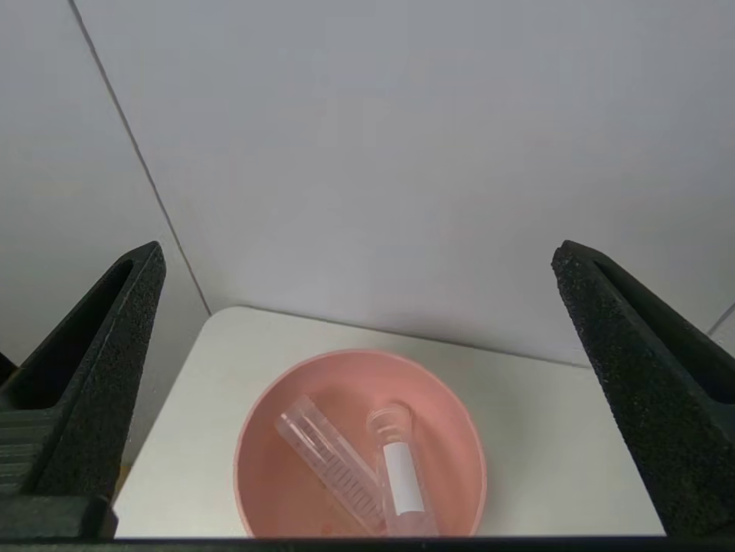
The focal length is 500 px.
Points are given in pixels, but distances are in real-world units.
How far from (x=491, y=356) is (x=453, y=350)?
0.031 m

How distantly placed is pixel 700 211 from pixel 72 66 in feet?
1.201

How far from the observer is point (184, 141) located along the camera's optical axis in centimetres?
31.0

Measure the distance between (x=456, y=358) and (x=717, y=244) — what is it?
0.648 ft

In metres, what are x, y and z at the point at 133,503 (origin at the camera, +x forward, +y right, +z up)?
(0.357, -0.177, -0.172)

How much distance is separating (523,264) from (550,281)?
0.079ft

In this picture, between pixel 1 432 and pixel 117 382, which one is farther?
pixel 117 382

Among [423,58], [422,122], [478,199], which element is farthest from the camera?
[478,199]

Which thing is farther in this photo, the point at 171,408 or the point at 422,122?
the point at 171,408

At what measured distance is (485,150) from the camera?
0.905 feet

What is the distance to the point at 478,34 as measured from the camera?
0.230 metres

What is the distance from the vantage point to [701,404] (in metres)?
0.076

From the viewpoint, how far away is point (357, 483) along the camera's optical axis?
1.167ft

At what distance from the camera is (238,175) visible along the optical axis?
325mm

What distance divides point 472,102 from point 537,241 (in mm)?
105

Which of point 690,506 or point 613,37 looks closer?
point 690,506

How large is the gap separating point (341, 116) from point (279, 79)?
0.131 feet

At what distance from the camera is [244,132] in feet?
0.973

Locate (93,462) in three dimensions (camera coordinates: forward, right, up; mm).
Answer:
(78, -46, -31)

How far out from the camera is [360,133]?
0.283 meters

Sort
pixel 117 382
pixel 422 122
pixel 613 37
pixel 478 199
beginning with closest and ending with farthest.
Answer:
pixel 117 382 → pixel 613 37 → pixel 422 122 → pixel 478 199

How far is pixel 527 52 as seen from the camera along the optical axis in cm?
23.2

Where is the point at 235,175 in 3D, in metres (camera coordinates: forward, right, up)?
(0.325, -0.089, 0.068)
